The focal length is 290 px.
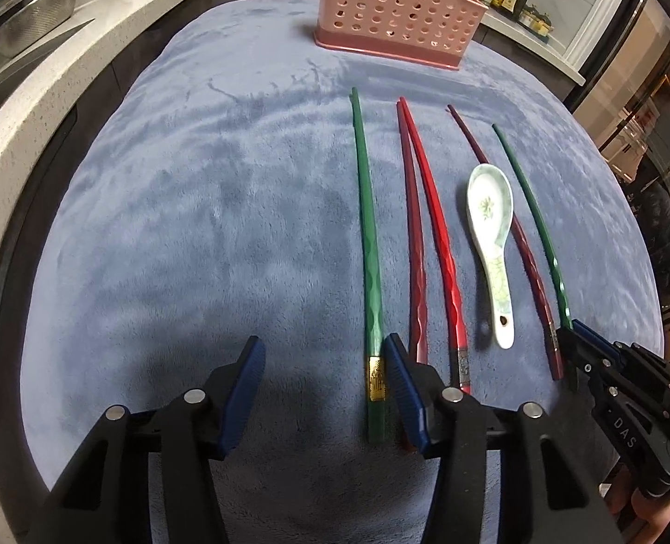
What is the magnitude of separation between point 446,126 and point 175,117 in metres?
0.215

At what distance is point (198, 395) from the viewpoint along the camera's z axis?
0.071 meters

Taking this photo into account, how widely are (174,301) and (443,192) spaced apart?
16.9cm

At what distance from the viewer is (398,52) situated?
0.813ft

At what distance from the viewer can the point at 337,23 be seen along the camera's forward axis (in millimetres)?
216

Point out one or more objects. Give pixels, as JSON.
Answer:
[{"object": "stone counter", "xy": [10, 119]}]

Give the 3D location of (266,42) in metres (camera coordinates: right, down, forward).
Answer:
(-0.070, -0.247, 0.227)

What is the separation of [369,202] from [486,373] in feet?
0.378

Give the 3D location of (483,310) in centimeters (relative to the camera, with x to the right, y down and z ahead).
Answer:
(8.5, 2.2, 14.6)

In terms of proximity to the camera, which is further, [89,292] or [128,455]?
[89,292]

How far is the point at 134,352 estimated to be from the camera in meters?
0.104

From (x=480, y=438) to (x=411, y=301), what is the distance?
0.279 feet

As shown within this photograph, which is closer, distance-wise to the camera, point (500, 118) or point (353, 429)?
point (353, 429)

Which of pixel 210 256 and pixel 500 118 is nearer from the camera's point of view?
pixel 210 256

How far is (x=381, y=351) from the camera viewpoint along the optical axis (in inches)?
4.90

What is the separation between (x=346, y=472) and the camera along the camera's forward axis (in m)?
0.103

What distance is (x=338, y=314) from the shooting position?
130 mm

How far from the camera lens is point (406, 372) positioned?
9.0cm
